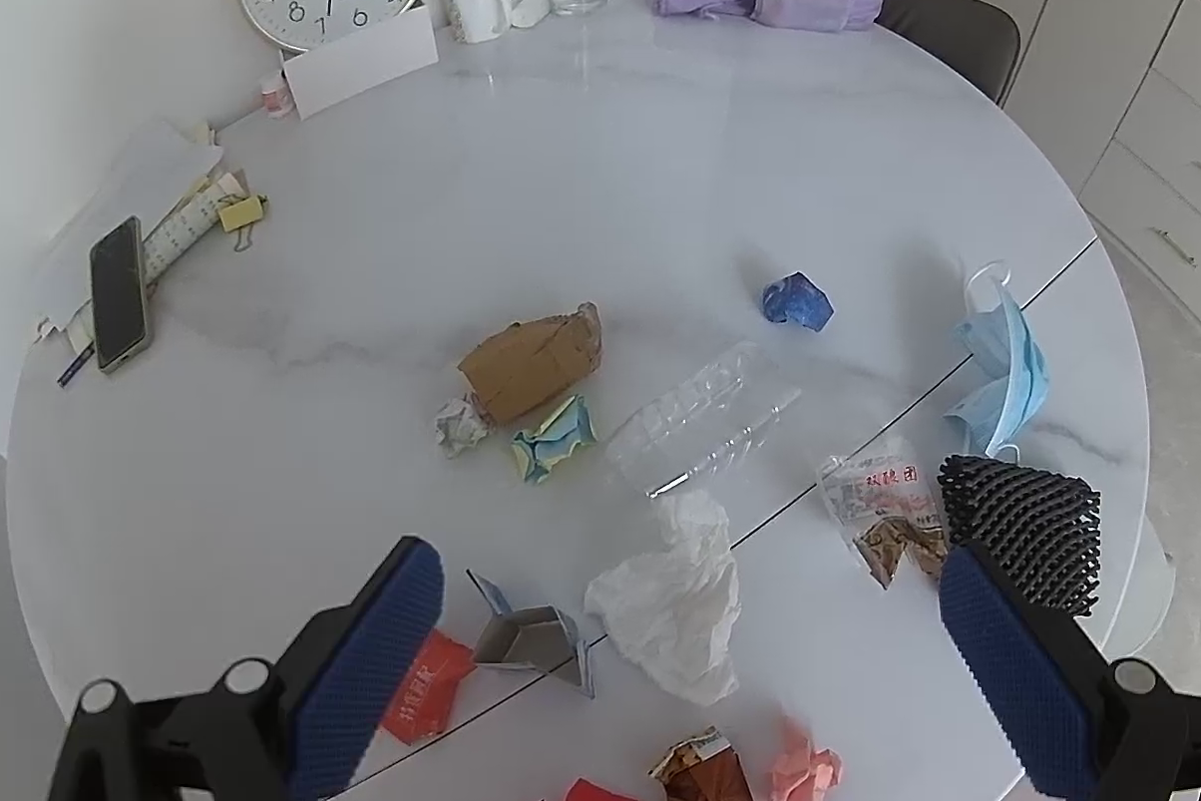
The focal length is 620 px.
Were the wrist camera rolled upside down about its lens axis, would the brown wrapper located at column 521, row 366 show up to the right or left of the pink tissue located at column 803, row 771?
right

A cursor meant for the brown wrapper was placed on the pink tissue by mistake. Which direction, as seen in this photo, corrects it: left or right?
left

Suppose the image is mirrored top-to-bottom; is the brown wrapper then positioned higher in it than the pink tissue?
no

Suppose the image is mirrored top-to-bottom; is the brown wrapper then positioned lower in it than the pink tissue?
yes

